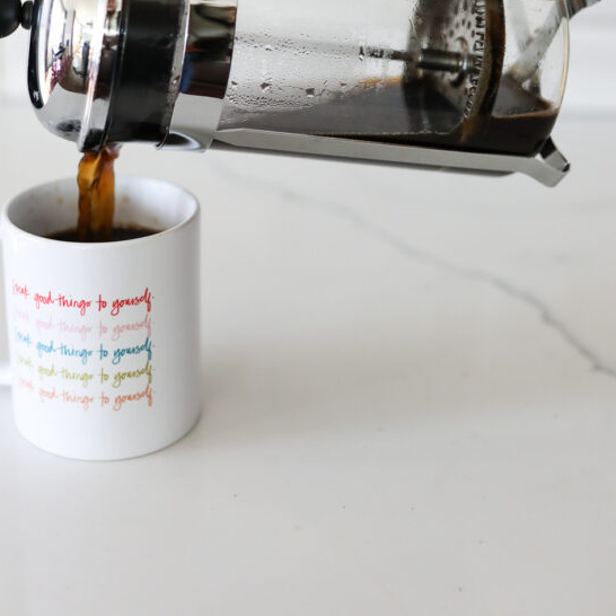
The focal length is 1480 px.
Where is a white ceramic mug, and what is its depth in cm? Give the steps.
Pixel: (89, 320)
Edges: (51, 183), (128, 456)
Size in the image = sqrt((128 - 51)^2 + (456 - 183)^2) = 284 px
True size: about 11.7 cm
Distance = focal length * true size / size in the image = 1480 * 11.7 / 284 = 61.0 cm
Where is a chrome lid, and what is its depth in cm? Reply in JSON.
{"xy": [80, 20], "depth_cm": 56.4}
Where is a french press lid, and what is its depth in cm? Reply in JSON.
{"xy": [100, 20], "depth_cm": 56.0}
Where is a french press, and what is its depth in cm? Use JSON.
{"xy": [297, 28], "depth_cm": 58.8}
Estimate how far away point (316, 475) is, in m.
0.61
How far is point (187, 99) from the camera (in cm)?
57.8
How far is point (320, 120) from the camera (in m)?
0.60
